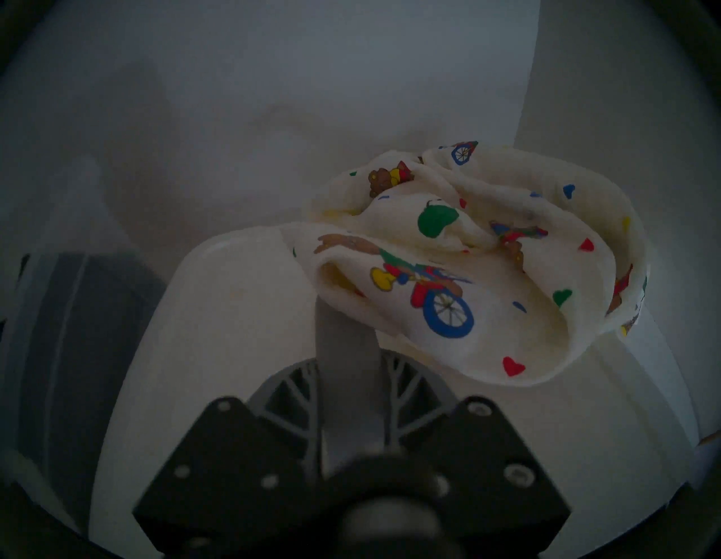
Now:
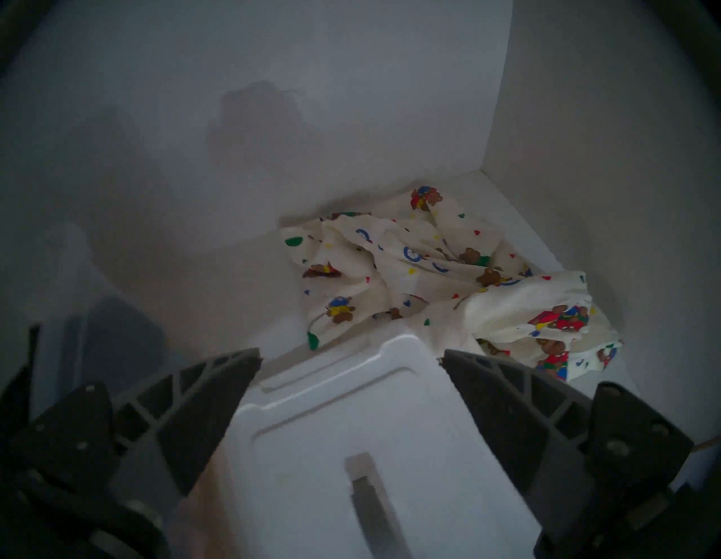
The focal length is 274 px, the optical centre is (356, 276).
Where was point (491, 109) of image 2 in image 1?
[522, 93]
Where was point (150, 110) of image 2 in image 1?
[183, 83]
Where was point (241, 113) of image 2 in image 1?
[275, 89]
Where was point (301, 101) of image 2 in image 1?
[336, 78]
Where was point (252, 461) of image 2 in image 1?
hidden
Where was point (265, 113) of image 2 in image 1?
[299, 89]
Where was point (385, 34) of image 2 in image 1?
[419, 12]
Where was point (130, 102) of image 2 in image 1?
[163, 74]
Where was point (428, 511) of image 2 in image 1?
hidden
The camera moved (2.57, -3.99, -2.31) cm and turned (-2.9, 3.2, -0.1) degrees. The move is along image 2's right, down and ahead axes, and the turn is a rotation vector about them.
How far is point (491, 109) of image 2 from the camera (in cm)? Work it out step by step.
In image 1: (522, 93)
Lens distortion: too large to triangulate
Estimated depth ~ 38.4 cm
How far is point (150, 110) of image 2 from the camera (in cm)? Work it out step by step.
In image 1: (183, 83)
Lens distortion: too large to triangulate
Estimated depth ~ 25.8 cm
